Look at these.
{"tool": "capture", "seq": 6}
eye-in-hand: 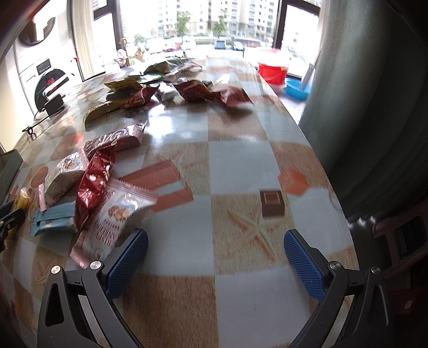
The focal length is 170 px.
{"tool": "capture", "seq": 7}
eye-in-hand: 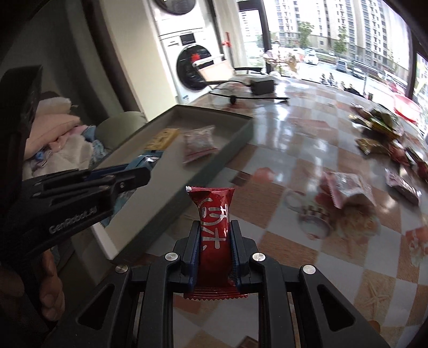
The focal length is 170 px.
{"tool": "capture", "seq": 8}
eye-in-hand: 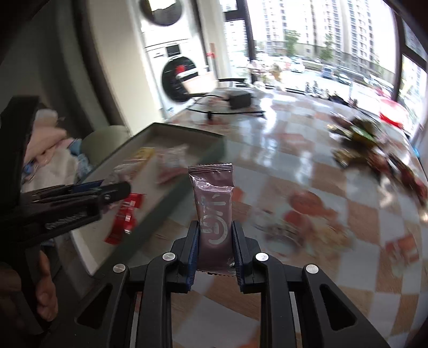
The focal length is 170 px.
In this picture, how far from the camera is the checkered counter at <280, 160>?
Approximately 25.7 cm

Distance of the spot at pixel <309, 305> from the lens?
Approximately 4.5 cm

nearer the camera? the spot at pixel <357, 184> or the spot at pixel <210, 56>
The spot at pixel <357, 184>

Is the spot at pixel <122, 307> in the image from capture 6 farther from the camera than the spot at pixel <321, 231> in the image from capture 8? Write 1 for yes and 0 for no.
0

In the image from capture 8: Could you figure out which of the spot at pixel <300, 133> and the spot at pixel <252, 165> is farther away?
The spot at pixel <300, 133>

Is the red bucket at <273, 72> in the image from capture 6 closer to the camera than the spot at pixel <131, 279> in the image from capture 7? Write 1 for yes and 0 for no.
0

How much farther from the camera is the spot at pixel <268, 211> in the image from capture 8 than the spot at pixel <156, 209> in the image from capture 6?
7.5 cm

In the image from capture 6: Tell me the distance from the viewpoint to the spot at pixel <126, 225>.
Approximately 9.7 cm

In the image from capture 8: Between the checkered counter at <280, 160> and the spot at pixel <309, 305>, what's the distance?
Approximately 23.9 cm

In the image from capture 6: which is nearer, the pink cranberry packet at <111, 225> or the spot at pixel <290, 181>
The pink cranberry packet at <111, 225>

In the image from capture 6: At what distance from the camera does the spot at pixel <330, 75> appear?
Approximately 16.9 cm

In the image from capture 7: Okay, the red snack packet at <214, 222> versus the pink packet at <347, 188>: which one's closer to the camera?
The red snack packet

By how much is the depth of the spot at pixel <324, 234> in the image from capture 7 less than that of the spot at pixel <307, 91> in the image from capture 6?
121.5 cm

